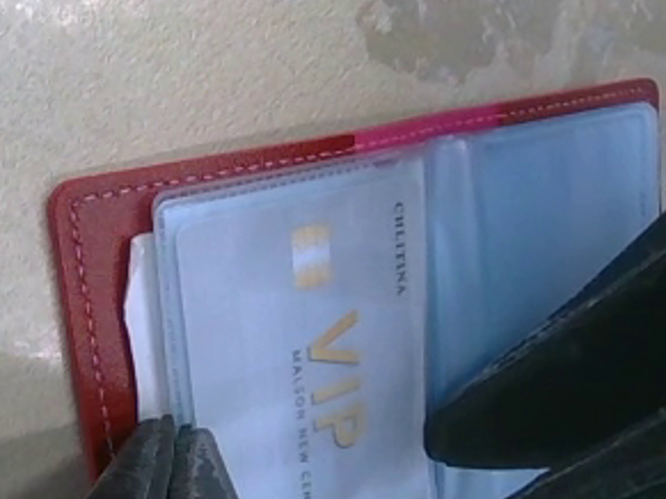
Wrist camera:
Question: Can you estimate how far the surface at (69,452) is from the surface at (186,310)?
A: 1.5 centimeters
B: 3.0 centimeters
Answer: B

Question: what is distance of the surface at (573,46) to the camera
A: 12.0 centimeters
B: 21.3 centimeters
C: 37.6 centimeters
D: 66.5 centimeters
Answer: B

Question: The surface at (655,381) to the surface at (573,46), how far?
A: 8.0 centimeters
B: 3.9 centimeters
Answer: A

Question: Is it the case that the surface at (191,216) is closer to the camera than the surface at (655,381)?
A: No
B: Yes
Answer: B

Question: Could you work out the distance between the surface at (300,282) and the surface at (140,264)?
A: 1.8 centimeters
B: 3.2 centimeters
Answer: B

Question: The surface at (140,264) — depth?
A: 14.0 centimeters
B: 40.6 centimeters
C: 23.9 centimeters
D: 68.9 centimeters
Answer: A

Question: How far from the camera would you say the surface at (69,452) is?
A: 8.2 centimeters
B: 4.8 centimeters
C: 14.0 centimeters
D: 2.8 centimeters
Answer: C

